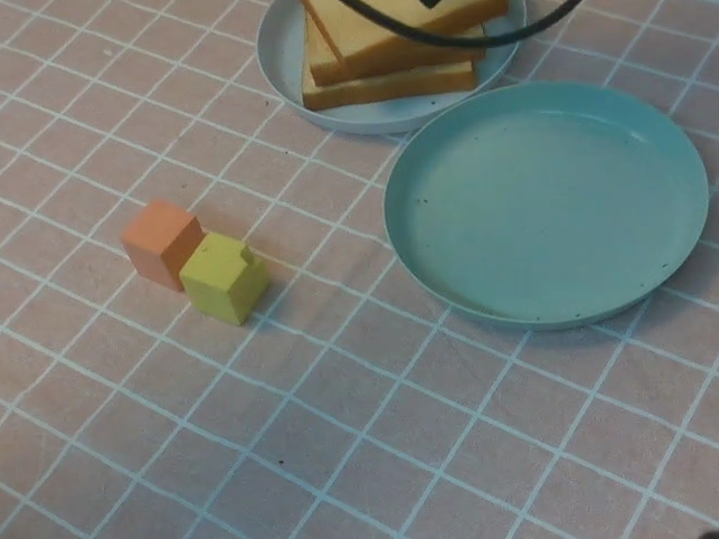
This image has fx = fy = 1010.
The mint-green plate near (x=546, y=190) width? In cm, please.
Around 19.0 cm.
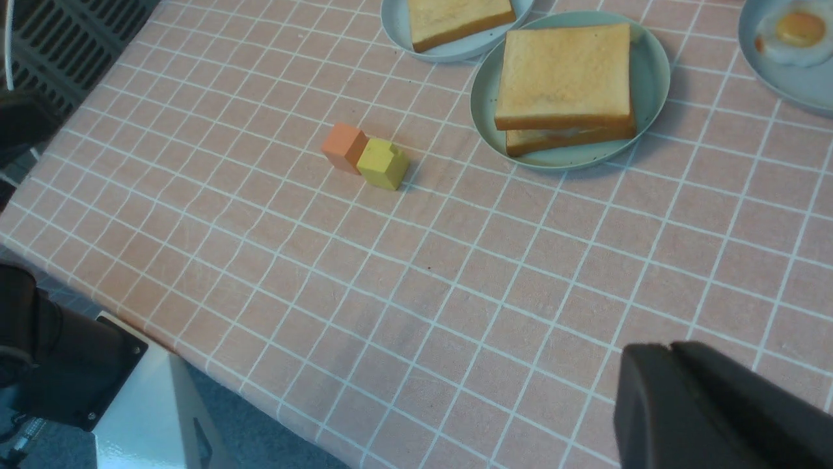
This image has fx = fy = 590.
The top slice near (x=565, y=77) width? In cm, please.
Around 11.5 cm.
